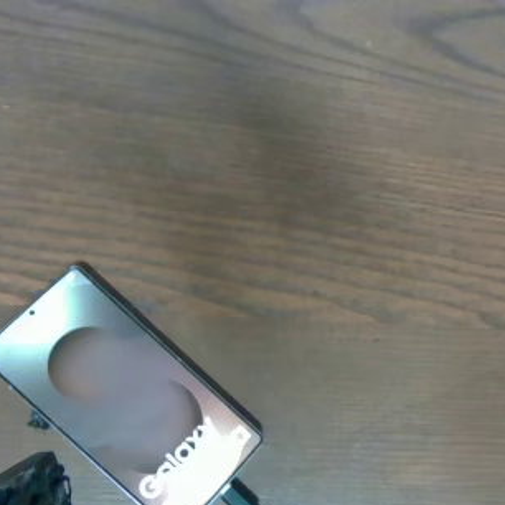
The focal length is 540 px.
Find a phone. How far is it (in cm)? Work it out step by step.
Position in the image: (86, 360)
Edge pixels: (29, 306), (225, 488)
Apparent size = sqrt((225 - 29)^2 + (488 - 306)^2) = 267 px
Physical size ≈ 16.4 cm
Depth = focal length * physical size / apparent size = 540 * 16.4 / 267 = 33.2 cm
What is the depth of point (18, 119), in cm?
36.4
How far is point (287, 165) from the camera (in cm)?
39.6
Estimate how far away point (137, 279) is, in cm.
35.6
